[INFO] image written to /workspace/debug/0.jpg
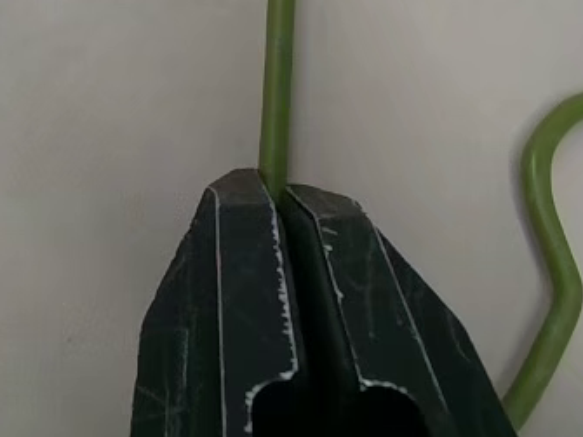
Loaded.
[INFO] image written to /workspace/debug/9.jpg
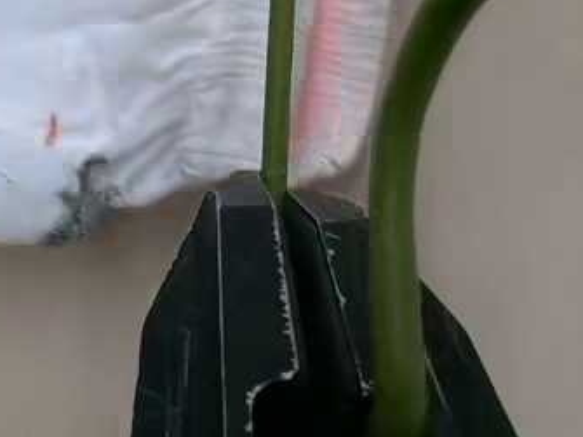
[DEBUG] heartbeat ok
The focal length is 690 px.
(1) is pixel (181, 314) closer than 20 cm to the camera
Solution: yes
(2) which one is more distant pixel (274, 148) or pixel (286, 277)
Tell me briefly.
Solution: Probably pixel (274, 148).
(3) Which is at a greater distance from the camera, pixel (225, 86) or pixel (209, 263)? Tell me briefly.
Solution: I'd go with pixel (225, 86).
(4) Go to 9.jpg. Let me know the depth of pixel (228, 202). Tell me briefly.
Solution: I'd say 7.6 cm.
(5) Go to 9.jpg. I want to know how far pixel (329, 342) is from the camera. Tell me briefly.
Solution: I'd say 6.5 cm.
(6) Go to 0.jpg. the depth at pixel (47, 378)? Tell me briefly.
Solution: Around 9.6 cm.
